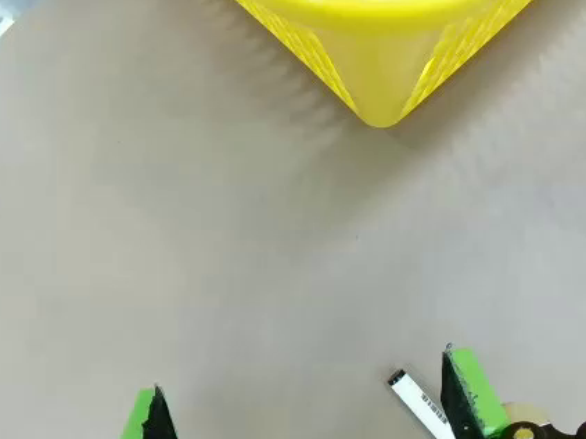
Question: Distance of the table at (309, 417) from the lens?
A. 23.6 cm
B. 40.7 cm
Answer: A. 23.6 cm

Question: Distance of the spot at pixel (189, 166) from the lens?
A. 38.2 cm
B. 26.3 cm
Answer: B. 26.3 cm

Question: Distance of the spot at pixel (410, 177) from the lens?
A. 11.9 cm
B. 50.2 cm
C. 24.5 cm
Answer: C. 24.5 cm

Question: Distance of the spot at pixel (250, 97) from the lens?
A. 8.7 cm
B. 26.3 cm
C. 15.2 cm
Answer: B. 26.3 cm

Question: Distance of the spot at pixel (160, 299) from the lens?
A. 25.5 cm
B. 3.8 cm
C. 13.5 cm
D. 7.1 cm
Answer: A. 25.5 cm

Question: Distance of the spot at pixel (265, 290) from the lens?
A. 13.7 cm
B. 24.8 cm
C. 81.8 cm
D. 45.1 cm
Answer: B. 24.8 cm

